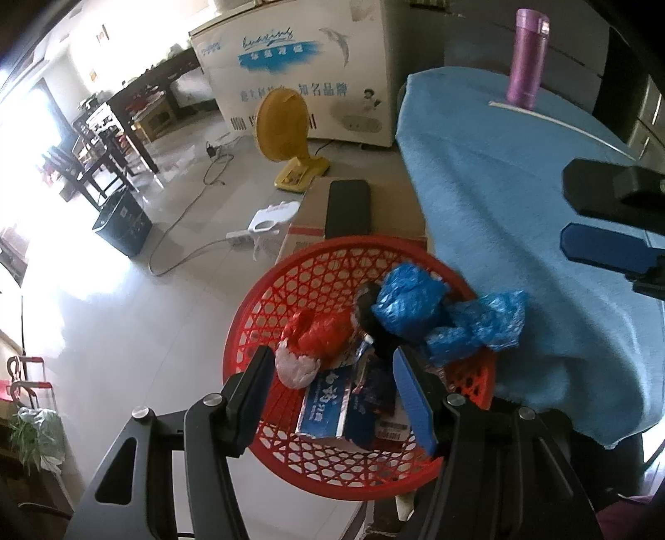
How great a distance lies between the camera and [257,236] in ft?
2.603

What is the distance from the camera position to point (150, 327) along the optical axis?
898 millimetres

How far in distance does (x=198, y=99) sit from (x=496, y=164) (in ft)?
9.419

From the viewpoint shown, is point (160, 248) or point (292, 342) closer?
point (292, 342)

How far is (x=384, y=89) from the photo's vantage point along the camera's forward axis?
811 mm

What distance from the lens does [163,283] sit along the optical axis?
989 millimetres

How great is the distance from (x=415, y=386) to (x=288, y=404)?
20.9cm

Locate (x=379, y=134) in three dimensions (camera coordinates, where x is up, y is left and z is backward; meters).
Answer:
(0.705, -0.221, -1.037)

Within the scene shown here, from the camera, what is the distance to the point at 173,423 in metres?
0.063

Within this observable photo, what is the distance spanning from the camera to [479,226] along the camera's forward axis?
0.187m

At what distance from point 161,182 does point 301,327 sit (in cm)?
186.3

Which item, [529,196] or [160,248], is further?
[160,248]

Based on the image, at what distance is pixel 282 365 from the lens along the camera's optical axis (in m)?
0.253

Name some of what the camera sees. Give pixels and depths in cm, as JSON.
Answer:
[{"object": "blue foil packet", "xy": [328, 405], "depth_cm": 22.6}, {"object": "blue cloth", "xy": [520, 187], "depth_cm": 19.1}, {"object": "yellow fan", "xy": [283, 133], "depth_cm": 88.5}, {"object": "white paper ball", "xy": [295, 368], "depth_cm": 25.1}, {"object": "black slab", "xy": [349, 206], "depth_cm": 43.1}, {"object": "cardboard box", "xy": [395, 212], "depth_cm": 42.8}]

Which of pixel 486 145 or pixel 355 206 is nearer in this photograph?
pixel 486 145

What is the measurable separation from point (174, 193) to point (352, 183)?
1.396 m

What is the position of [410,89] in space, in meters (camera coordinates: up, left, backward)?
(0.310, -0.124, -0.304)

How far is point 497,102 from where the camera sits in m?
0.292
